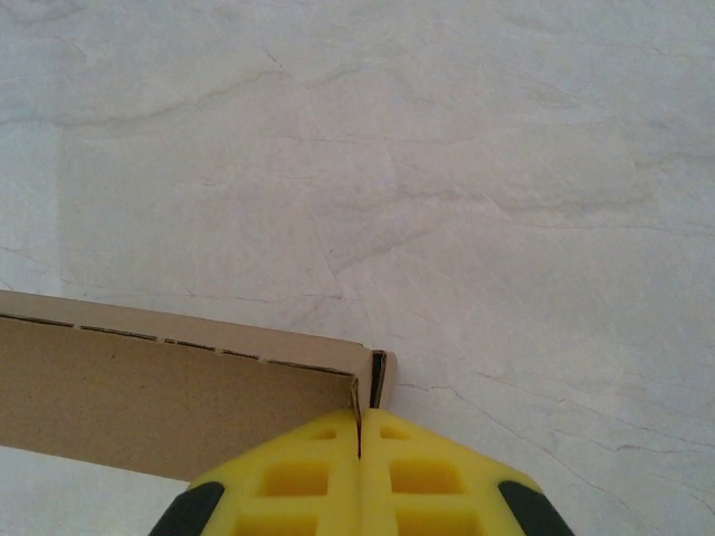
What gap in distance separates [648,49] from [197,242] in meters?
0.34

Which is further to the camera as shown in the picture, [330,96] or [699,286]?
[330,96]

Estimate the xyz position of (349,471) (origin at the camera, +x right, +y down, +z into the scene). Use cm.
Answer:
(0.0, 3.1, 6.7)

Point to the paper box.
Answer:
(168, 391)

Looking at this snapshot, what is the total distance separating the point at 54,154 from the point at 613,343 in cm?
40.6

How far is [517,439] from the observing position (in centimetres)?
23.4

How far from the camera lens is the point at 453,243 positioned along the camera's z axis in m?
0.27

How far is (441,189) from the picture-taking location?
28.7cm

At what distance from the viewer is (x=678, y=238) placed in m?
0.26

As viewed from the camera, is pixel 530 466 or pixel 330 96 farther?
pixel 330 96

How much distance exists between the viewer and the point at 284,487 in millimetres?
73

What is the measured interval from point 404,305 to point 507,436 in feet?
0.30

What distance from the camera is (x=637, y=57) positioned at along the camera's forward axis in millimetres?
302

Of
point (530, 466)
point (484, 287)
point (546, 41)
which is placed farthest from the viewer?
point (546, 41)

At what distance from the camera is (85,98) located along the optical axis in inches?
13.67

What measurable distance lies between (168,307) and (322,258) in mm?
105

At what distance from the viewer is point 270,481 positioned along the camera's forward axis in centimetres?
7.1

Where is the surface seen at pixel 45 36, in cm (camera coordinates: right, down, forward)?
(-26.4, -20.1, 37.5)
